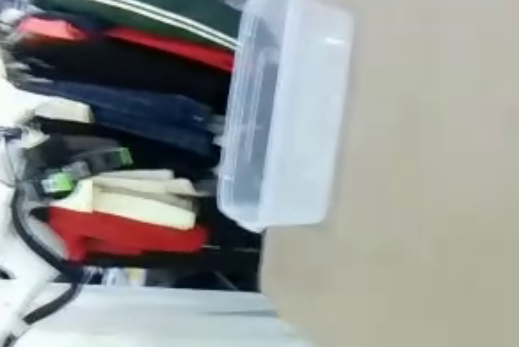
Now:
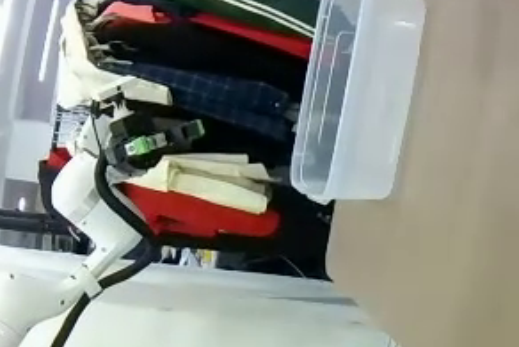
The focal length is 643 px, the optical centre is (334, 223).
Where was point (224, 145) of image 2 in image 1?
[147, 161]
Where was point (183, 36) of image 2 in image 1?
[101, 51]
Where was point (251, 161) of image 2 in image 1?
[175, 176]
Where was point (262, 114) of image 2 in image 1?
[182, 128]
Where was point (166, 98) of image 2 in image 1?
[86, 116]
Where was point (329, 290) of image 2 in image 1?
[260, 303]
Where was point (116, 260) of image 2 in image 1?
[42, 290]
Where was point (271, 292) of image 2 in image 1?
[201, 309]
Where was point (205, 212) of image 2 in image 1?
[130, 230]
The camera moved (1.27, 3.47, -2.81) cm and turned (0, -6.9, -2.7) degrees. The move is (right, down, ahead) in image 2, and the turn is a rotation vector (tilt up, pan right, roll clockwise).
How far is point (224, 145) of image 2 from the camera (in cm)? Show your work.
In image 1: (147, 161)
Lens distortion: too large to triangulate
Estimated depth ≈ 198.8 cm
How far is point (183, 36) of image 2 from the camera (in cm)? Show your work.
In image 1: (101, 51)
Lens distortion: too large to triangulate
Estimated depth ≈ 180.3 cm
